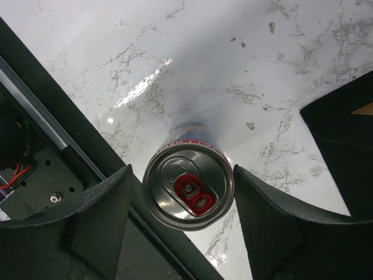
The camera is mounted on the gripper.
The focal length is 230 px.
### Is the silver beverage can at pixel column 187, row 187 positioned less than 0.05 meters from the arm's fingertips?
yep

